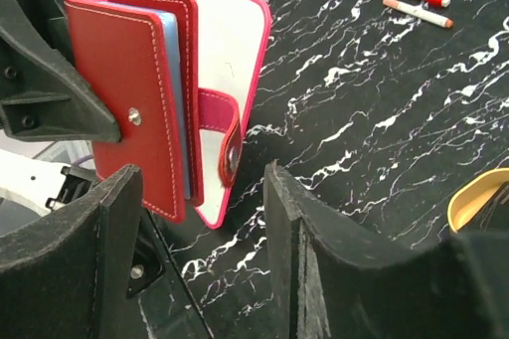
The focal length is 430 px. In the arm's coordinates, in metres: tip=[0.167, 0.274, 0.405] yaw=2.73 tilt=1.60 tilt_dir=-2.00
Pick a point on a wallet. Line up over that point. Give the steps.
Wallet: pixel (115, 29)
Where the gripper would land: below the image
Error right in the image ≈ -0.027 m
Error up in the image ≈ 0.064 m
Image right, in the arm's axes = (cos(yaw), sin(yaw)) = (cos(2.73), sin(2.73)) = (-0.916, 0.400)
Image up, in the arm's axes = (-sin(yaw), cos(yaw)) = (-0.400, -0.916)
Move = error right × image right + error up × image up = -0.027 × (-0.916, 0.400) + 0.064 × (-0.400, -0.916) = (-0.001, -0.069) m
New position = tip + move = (0.167, 0.274) + (-0.001, -0.069) = (0.166, 0.205) m
Length of the move = √((-0.001)² + (-0.069)²) = 0.069 m
Lined up already (within 0.02 m)? 0.069 ≥ 0.02, so no
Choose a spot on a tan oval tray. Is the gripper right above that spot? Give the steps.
Tan oval tray: pixel (469, 198)
Where the gripper would land: below the image
Error right in the image ≈ 0.137 m
Error up in the image ≈ 0.155 m
Image right, in the arm's axes = (cos(yaw), sin(yaw)) = (cos(2.73), sin(2.73)) = (-0.916, 0.400)
Image up, in the arm's axes = (-sin(yaw), cos(yaw)) = (-0.400, -0.916)
Move = error right × image right + error up × image up = 0.137 × (-0.916, 0.400) + 0.155 × (-0.400, -0.916) = (-0.187, -0.087) m
New position = tip + move = (0.167, 0.274) + (-0.187, -0.087) = (-0.020, 0.187) m
Length of the move = √((-0.187)² + (-0.087)²) = 0.206 m
Lined up (within 0.02 m)? 0.206 ≥ 0.02, so no
